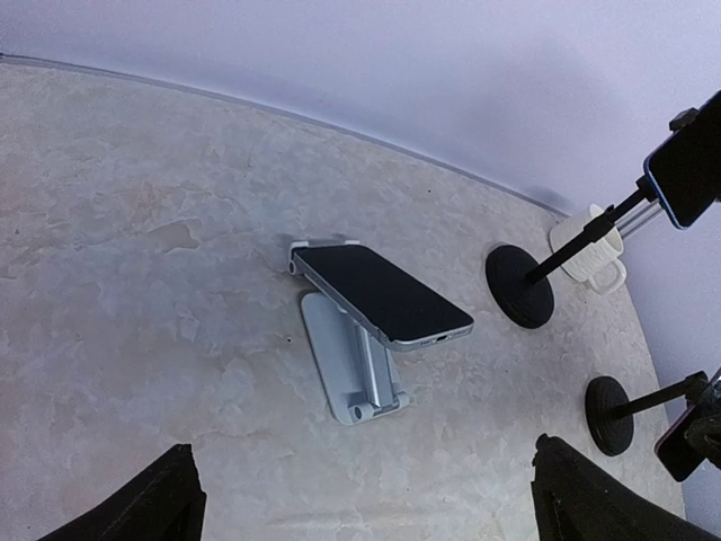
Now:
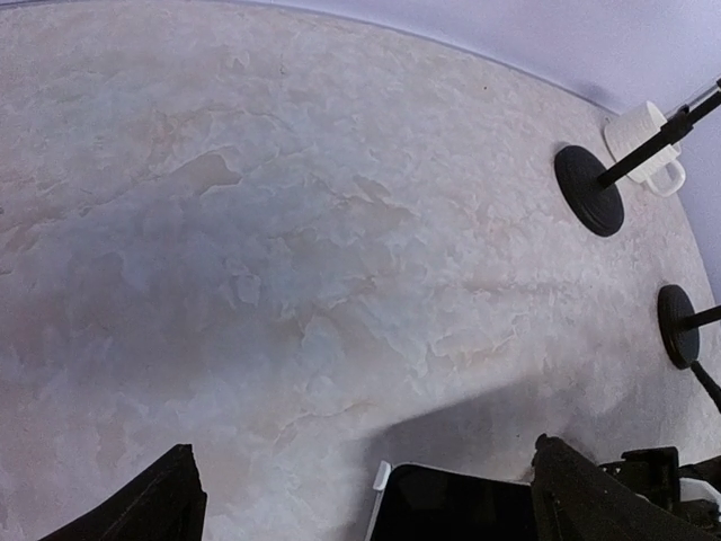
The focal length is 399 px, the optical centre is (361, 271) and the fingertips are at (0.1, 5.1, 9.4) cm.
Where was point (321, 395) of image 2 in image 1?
[230, 418]
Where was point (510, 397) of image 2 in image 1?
[403, 454]
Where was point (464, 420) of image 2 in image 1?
[354, 465]
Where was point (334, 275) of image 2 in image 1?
[257, 330]
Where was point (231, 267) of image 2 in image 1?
[179, 310]
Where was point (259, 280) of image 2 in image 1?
[198, 323]
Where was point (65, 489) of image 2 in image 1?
[20, 446]
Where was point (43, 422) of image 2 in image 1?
[16, 392]
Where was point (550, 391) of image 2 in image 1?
[447, 456]
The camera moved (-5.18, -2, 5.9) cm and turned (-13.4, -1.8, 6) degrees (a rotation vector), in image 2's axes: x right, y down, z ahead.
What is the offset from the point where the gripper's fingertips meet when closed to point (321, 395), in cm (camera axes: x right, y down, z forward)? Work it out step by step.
Same point in image 1: (230, 418)
Lens distortion: too large to triangulate
Estimated depth ~ 21.1 cm
Right of the camera ~ -2.2 cm
Down from the camera ~ 6.8 cm
From the fingertips = (right, down, depth) - fingertips = (-2.2, 6.8, 21.1) - (0.1, 5.1, 9.4) = (-2.3, 1.7, 11.7) cm
Between the fingers? no
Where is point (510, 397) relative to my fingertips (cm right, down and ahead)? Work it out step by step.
Same point in image 1: (403, 454)
Lens distortion: too large to triangulate
Estimated depth ~ 26.1 cm
Right of the camera ~ 10.6 cm
Down from the camera ~ 9.0 cm
From the fingertips = (right, down, depth) - fingertips = (10.6, 9.0, 26.1) - (0.1, 5.1, 9.4) = (10.5, 3.9, 16.7) cm
Between the fingers? no
